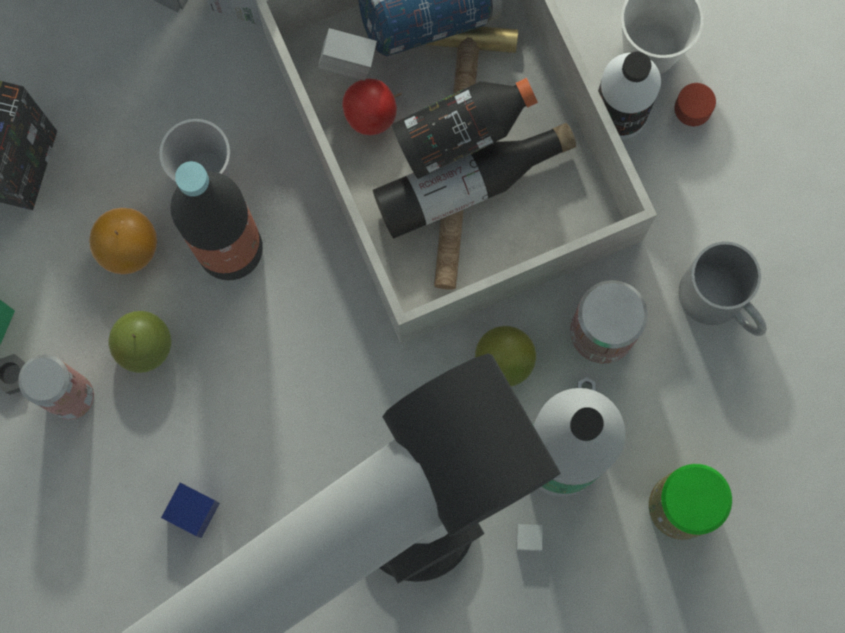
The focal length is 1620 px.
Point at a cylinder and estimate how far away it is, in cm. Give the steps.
Position in the image: (695, 104)
Edge pixels: (685, 124), (705, 84)
Apparent size = √((705 - 685)² + (124 - 84)²) = 45 px
Real size ≈ 5.0 cm
Distance = focal length · real size / apparent size = 1620 · 5.0 / 45 = 180.0 cm
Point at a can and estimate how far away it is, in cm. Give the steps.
Position in the image: (608, 321)
Edge pixels: (577, 306), (638, 337)
Apparent size = √((638 - 577)² + (337 - 306)²) = 68 px
Real size ≈ 7.2 cm
Distance = focal length · real size / apparent size = 1620 · 7.2 / 68 = 171.5 cm
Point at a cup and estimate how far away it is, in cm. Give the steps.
Position in the image: (195, 147)
Edge pixels: (160, 152), (229, 146)
Apparent size = √((229 - 160)² + (152 - 146)²) = 69 px
Real size ≈ 7.7 cm
Distance = focal length · real size / apparent size = 1620 · 7.7 / 69 = 180.8 cm
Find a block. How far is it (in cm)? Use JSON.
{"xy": [529, 537], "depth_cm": 175.4}
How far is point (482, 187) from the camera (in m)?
1.79
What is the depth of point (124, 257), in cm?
178.0
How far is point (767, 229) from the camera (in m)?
1.84
